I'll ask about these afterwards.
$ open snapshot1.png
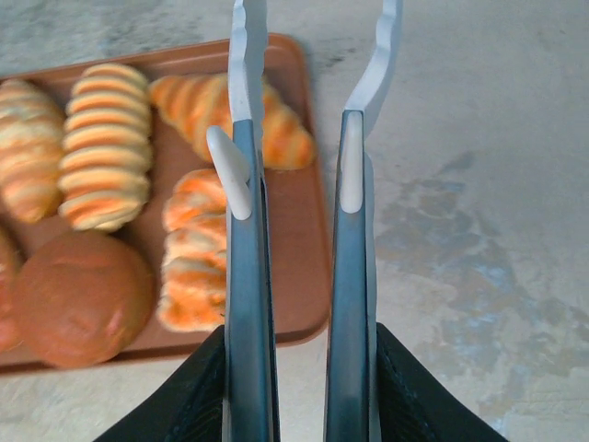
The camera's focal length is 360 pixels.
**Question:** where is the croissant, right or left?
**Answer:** left

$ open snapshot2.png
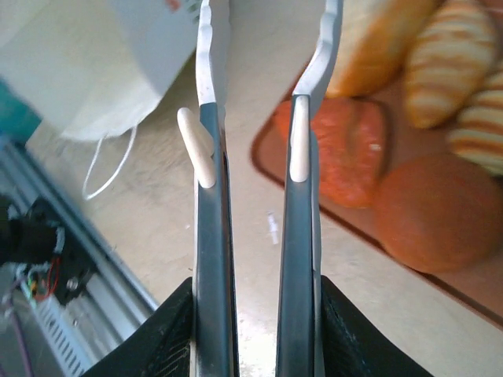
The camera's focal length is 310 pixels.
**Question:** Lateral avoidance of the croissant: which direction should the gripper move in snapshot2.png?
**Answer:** left

